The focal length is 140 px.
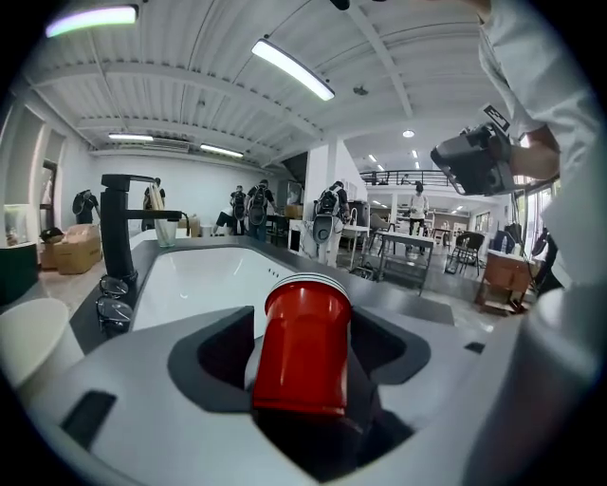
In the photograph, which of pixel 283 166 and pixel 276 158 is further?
pixel 283 166

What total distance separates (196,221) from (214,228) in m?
0.719

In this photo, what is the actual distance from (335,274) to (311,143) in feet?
11.742

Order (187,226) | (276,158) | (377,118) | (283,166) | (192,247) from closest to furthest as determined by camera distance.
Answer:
(192,247), (187,226), (377,118), (276,158), (283,166)

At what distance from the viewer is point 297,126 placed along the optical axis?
2395 mm

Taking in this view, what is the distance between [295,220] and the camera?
9.248 ft

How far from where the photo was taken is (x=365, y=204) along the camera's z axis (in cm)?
295.2

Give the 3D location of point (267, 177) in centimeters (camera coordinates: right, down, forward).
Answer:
(-133.6, -238.8, 507.1)

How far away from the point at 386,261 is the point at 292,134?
11.270ft

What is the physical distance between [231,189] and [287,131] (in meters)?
2.631

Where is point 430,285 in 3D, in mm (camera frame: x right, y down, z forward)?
(2081, 737, 1863)

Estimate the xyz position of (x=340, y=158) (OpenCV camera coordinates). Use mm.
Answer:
(826, -1824, 2875)

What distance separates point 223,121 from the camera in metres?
2.364

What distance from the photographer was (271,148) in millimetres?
3772

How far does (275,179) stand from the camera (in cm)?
494.1

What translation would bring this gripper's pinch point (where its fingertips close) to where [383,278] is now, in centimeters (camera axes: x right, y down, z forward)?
(132.5, 58.2, 206.7)

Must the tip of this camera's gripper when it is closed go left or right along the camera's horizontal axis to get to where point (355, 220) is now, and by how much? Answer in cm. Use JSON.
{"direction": "right", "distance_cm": 97.9}

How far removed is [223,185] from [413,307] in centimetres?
516.2

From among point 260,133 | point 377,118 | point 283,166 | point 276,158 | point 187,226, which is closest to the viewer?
point 187,226

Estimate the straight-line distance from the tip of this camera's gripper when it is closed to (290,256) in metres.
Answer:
0.334

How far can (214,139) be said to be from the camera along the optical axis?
2.805m

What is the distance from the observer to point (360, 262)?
2.571 meters

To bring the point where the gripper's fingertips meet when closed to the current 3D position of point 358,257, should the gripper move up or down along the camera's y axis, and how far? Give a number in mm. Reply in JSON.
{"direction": "down", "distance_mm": 290}

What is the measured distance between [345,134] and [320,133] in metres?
0.639

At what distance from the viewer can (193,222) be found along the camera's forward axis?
3255 millimetres

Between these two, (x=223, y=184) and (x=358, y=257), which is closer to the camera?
(x=358, y=257)

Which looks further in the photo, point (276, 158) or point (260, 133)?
point (276, 158)
